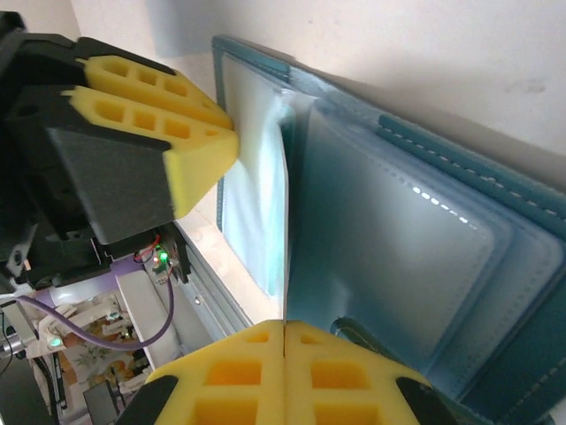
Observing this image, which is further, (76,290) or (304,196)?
(76,290)

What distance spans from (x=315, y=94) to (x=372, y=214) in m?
0.04

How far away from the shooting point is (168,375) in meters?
0.06

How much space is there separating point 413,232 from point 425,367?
0.04 metres

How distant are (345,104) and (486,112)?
1.48 inches

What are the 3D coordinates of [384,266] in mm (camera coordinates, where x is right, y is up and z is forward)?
(29, -15, 97)

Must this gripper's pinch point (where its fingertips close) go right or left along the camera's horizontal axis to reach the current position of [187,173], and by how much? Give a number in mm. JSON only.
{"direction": "left", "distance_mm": 37}

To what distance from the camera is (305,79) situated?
107 mm

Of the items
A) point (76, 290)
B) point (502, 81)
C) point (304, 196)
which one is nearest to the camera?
point (502, 81)

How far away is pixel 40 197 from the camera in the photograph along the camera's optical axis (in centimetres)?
12.9

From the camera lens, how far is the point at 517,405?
0.08 meters

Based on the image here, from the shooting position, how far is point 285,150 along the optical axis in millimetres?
122

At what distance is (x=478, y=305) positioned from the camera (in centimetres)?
7.5

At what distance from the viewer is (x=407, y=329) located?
0.10 metres

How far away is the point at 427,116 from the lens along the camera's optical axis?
0.255 ft

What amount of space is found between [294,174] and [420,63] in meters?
0.06

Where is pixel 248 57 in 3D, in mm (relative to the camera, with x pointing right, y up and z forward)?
(-13, 59, 131)

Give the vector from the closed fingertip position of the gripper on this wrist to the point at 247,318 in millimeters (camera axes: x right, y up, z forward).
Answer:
(-26, -44, 161)

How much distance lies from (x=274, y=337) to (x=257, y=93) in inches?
3.48

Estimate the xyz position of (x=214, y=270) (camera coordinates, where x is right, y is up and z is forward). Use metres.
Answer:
(-0.057, -0.049, 0.295)

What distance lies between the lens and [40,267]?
1.122 ft

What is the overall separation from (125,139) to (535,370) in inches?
4.99

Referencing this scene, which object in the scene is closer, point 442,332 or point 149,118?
point 442,332

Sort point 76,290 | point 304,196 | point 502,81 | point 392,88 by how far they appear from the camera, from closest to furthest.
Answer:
point 502,81 < point 392,88 < point 304,196 < point 76,290

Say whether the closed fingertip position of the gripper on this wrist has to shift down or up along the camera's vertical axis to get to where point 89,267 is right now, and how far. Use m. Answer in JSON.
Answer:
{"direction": "down", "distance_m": 0.028}

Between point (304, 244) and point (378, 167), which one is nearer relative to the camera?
point (378, 167)

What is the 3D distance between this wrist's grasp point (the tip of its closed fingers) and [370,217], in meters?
0.04
